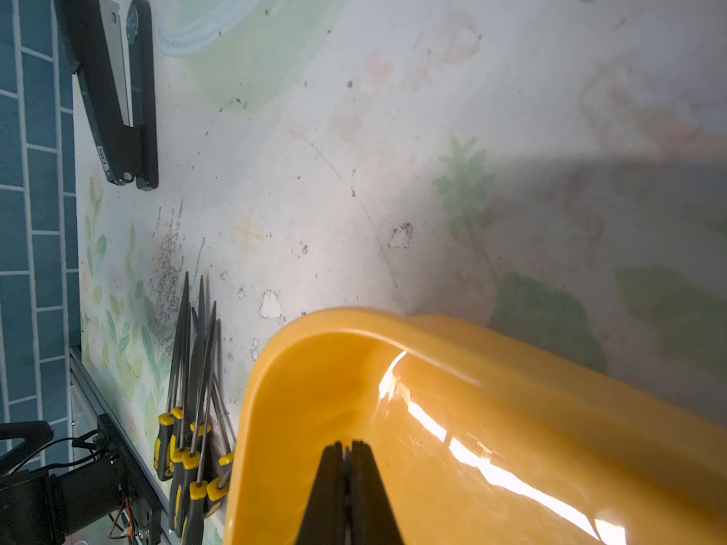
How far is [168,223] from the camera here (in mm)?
263

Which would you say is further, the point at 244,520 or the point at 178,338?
the point at 178,338

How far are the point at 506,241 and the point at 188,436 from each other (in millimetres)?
264

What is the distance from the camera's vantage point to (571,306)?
0.106 m

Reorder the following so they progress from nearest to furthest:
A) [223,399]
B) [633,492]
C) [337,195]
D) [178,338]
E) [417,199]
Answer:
[633,492], [417,199], [337,195], [223,399], [178,338]

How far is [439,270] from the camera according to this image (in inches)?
5.08

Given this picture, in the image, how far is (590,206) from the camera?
10.2cm

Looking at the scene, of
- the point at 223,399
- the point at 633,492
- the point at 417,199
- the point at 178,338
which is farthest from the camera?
the point at 178,338

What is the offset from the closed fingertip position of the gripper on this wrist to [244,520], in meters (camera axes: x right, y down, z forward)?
(-0.035, 0.028, 0.009)

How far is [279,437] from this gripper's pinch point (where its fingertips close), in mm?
26

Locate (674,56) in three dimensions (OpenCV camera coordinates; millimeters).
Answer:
(83, -54, 92)

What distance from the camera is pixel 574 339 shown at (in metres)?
0.106

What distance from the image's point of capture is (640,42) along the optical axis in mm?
95

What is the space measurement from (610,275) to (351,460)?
93mm

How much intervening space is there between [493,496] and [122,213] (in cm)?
40.5

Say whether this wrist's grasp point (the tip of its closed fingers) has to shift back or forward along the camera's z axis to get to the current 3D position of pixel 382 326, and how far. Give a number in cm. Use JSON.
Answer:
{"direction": "back", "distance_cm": 2.3}

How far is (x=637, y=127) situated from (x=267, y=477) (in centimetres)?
15.6

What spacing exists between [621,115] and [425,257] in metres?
0.071

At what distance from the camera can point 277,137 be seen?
17.8 centimetres

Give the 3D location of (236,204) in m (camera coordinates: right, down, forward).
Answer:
(-0.088, -0.044, 0.205)

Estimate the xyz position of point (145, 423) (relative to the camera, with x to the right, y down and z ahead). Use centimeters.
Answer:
(-24.7, 15.9, 32.1)

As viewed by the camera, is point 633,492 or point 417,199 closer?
point 633,492

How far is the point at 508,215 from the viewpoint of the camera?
11.5 centimetres

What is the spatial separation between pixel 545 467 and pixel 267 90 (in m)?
0.213

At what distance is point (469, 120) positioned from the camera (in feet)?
0.395

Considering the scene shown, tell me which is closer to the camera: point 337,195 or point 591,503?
point 591,503

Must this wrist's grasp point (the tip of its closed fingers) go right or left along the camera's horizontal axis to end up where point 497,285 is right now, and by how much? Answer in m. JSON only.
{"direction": "right", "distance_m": 0.056}
